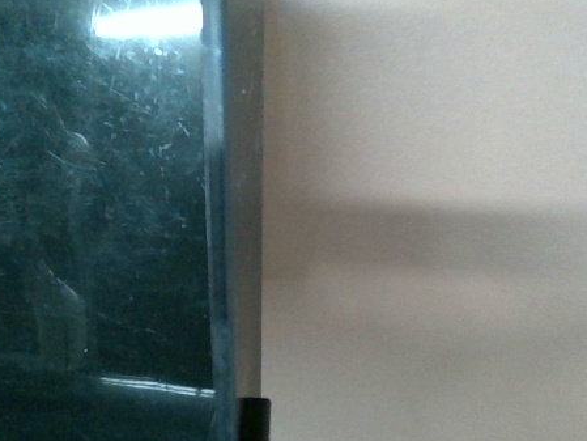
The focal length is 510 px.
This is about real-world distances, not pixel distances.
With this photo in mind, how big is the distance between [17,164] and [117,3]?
0.07 meters

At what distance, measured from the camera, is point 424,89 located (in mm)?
232

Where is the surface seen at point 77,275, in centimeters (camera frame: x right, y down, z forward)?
(-8.9, 2.3, 20.6)

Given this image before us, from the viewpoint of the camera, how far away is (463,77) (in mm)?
230

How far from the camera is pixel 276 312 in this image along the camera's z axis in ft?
0.84

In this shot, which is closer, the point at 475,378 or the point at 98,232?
the point at 98,232

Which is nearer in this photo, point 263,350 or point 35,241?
point 35,241

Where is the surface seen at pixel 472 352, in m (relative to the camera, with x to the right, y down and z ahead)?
(0.090, 0.067, 0.254)

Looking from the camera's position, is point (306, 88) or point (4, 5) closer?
point (4, 5)

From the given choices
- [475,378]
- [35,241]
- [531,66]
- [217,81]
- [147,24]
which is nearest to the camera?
[217,81]

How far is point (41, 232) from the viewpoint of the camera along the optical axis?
7.99 inches

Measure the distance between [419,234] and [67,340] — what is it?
6.56 inches

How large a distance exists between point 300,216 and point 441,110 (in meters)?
0.08

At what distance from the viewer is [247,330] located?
0.459 ft

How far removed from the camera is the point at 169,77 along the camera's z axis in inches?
7.27

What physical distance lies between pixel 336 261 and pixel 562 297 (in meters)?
0.11

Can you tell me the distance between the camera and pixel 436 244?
24.5cm

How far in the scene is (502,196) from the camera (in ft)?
0.78

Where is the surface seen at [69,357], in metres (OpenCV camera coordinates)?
(-0.097, 0.059, 0.213)

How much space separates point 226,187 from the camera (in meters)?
0.10

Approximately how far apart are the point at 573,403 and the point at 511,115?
14.9cm

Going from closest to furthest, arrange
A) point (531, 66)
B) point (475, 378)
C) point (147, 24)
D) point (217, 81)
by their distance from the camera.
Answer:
1. point (217, 81)
2. point (147, 24)
3. point (531, 66)
4. point (475, 378)

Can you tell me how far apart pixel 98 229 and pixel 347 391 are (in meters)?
0.15
